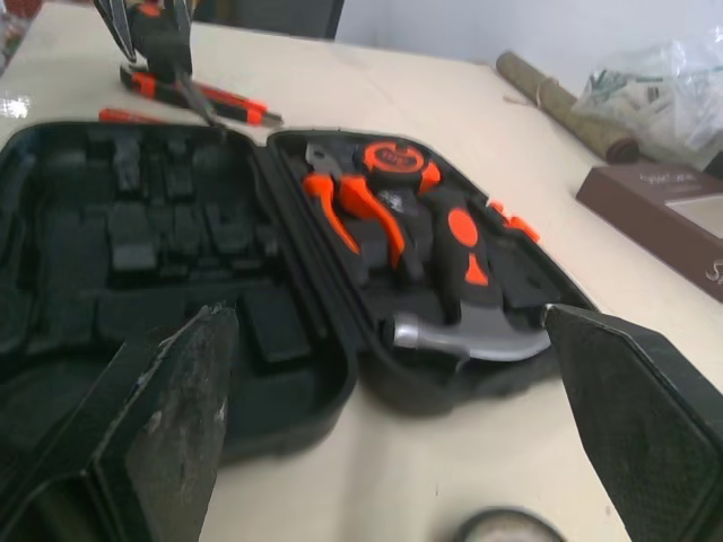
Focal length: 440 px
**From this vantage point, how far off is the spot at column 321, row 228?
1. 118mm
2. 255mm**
2. 255mm

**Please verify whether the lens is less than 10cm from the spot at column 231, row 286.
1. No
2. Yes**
1. No

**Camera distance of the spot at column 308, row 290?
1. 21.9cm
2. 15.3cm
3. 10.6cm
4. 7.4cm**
1. 21.9cm

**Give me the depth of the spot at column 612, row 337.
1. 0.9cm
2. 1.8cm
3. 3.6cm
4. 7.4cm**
4. 7.4cm

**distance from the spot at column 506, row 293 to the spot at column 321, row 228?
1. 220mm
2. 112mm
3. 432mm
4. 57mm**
2. 112mm

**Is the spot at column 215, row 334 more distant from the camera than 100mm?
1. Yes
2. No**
2. No

